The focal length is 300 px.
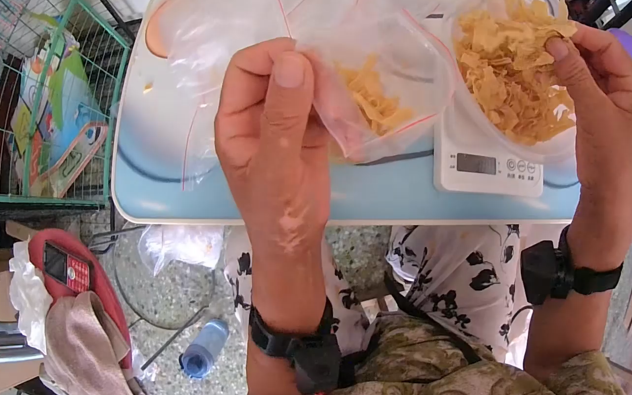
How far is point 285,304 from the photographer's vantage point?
0.675ft

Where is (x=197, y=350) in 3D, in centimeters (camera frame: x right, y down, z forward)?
(-28.1, 33.2, 58.1)

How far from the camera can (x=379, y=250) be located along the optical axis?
80.0 centimetres

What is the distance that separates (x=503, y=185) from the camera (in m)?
0.266

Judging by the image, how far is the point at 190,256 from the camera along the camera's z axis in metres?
0.668

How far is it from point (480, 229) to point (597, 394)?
0.833 ft

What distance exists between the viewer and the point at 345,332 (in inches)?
12.56

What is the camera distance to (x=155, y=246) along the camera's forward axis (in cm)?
58.1

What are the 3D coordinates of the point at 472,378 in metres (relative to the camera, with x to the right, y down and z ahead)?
(0.136, 0.167, 0.212)

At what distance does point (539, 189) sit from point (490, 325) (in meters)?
0.212

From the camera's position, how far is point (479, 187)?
0.265 meters

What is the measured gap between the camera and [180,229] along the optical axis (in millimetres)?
619

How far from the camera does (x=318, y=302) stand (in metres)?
0.229

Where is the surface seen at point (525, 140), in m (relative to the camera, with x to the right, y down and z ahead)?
(0.182, -0.054, 0.218)
